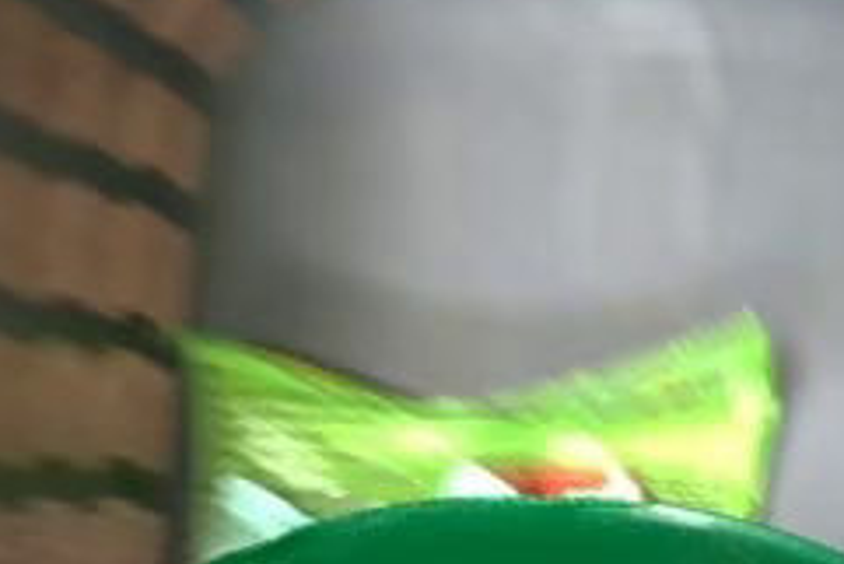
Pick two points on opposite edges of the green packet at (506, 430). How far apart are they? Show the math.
Actual size ≈ 14.4 cm
Opposite edges: (188, 446), (780, 417)
Apparent size = √((780 - 188)² + (446 - 417)²) = 593 px
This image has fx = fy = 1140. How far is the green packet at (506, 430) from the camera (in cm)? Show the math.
Depth = focal length × actual size / apparent size = 1140 × 14.4 / 593 = 27.7 cm
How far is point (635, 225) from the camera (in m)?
0.280
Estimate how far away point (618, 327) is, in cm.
28.1
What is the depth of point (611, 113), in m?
0.280
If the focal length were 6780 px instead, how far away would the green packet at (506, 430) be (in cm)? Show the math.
Depth = focal length × actual size / apparent size = 6780 × 14.4 / 593 = 164.6 cm
